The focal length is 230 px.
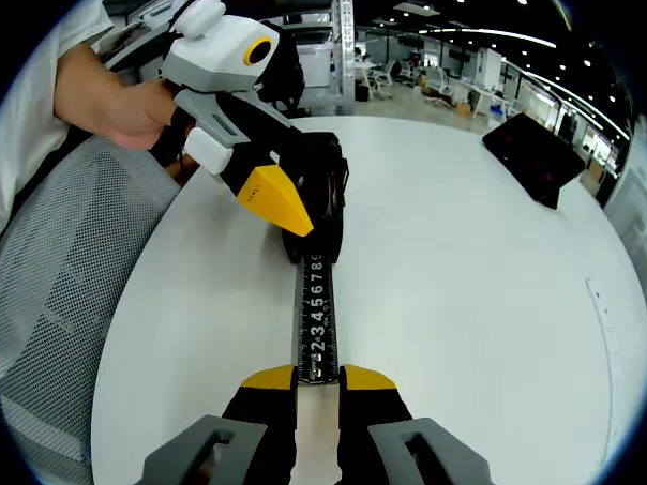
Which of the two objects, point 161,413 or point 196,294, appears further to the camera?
point 196,294

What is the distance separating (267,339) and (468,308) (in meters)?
0.155

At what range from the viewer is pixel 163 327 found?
5.65 inches

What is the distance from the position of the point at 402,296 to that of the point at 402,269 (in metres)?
0.025

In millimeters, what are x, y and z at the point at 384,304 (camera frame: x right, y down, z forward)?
(44, 45, 157)

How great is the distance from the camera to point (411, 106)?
120.35 inches

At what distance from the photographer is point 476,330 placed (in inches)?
5.33

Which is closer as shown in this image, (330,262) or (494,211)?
(330,262)

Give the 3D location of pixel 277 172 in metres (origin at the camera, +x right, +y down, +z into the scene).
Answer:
(-0.027, -0.042, 0.131)

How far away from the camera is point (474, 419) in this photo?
0.091 metres

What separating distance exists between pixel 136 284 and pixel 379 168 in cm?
32.0

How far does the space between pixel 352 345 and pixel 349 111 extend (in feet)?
3.253

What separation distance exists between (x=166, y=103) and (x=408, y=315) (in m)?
0.237

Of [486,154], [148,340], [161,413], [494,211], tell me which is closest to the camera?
[161,413]

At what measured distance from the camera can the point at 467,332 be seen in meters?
0.136

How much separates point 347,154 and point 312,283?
0.229m

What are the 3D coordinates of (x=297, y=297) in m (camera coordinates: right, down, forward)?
(-0.019, 0.040, 0.163)

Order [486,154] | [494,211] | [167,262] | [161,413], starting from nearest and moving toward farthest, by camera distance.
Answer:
[161,413]
[167,262]
[494,211]
[486,154]

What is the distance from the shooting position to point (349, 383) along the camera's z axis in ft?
0.273

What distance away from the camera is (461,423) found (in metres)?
0.092

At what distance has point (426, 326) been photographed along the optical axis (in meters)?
0.143

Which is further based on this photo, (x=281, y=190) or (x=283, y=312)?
(x=283, y=312)

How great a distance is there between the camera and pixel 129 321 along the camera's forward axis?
0.143 metres
